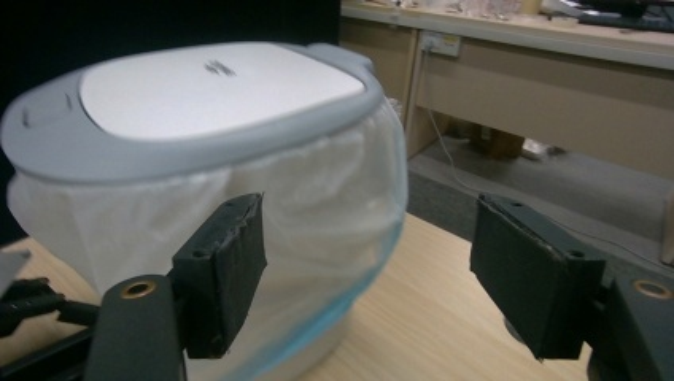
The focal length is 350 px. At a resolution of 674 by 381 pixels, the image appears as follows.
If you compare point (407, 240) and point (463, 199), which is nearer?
point (407, 240)

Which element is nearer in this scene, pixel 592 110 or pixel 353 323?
pixel 353 323

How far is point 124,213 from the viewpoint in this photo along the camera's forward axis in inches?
5.84

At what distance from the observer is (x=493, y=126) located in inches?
59.18

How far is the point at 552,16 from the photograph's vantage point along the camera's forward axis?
138.5 cm

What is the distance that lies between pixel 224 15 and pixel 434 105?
3.315ft

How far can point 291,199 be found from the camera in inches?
7.22

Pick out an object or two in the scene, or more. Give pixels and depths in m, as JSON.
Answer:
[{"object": "bin", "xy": [207, 159], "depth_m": 0.156}, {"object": "white bag", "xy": [318, 215], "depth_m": 0.198}]

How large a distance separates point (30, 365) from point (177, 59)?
0.28 metres

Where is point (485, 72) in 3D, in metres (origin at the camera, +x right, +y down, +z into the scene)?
(0.616, -0.492, 1.409)

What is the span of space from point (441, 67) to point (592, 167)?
108.0 cm

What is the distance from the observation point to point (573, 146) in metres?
1.34

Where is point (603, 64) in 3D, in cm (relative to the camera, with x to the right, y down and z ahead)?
(90.7, -43.3, 115.9)

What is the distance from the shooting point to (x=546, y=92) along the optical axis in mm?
1311

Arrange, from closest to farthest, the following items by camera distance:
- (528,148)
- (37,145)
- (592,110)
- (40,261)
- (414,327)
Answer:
(37,145)
(414,327)
(40,261)
(592,110)
(528,148)

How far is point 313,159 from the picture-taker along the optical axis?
0.18 meters

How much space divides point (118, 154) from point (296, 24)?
3.943ft

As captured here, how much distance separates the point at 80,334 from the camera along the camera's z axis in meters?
0.34
